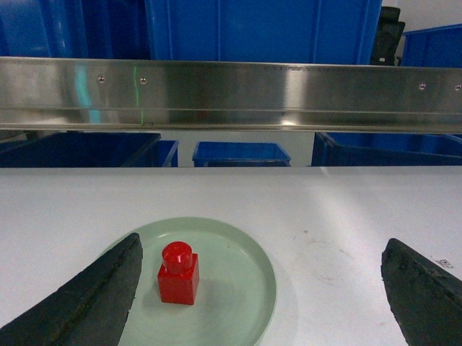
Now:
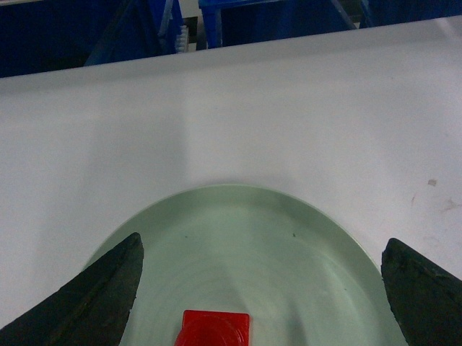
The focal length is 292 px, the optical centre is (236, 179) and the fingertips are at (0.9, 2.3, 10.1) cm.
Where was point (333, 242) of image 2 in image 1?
[249, 250]
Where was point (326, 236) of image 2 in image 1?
[246, 247]
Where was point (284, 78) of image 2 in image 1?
[235, 182]
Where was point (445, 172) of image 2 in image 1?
[312, 228]
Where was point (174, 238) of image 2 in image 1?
[161, 243]
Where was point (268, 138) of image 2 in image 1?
[221, 206]
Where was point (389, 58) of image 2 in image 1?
[293, 179]
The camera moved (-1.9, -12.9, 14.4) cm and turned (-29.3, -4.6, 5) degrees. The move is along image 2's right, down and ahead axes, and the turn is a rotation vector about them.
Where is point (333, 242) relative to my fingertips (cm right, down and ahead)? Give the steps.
In image 1: (249, 250)
Lens distortion: small
Corrected for the turn = (249, 250) rotated by (29.3, 4.6, -5) degrees = (273, 95)
Shift in y = 95 - 242 = -147 px
Pixels from centre = 95 - 179 = -84 px
Depth = (focal length * move down - pixels from centre * move ahead) / shift = (292 * (-12.9) - (-84) * 14.4) / (-147) = (-3766.8 - (-1209.6)) / (-147) = -2557.2 / (-147) = 17.4 cm
Right of the camera = (x - centre x) * depth / focal length = (333 - 236) * 17.4 / 292 = 5.8 cm
Down from the camera = (y - centre y) * depth / focal length = (242 - 179) * 17.4 / 292 = 3.8 cm
Offset = (right, down, depth) - fingertips = (5.8, 3.8, 17.4) - (0.9, 2.3, 10.1) = (4.9, 1.5, 7.3) cm
Would closing now pinch that exact spot? no
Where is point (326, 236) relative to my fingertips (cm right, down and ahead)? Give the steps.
In image 1: (246, 247)
Lens distortion: small
Corrected for the turn = (246, 247) rotated by (29.3, 4.6, -5) degrees = (270, 92)
Shift in y = 92 - 236 = -144 px
Pixels from centre = 92 - 179 = -87 px
Depth = (focal length * move down - pixels from centre * move ahead) / shift = (292 * (-12.9) - (-87) * 14.4) / (-144) = (-3766.8 - (-1252.8)) / (-144) = -2514 / (-144) = 17.5 cm
Right of the camera = (x - centre x) * depth / focal length = (326 - 236) * 17.5 / 292 = 5.4 cm
Down from the camera = (y - centre y) * depth / focal length = (236 - 179) * 17.5 / 292 = 3.4 cm
Offset = (right, down, depth) - fingertips = (5.4, 3.4, 17.5) - (0.9, 2.3, 10.1) = (4.5, 1.1, 7.4) cm
Would closing now pinch that exact spot? no
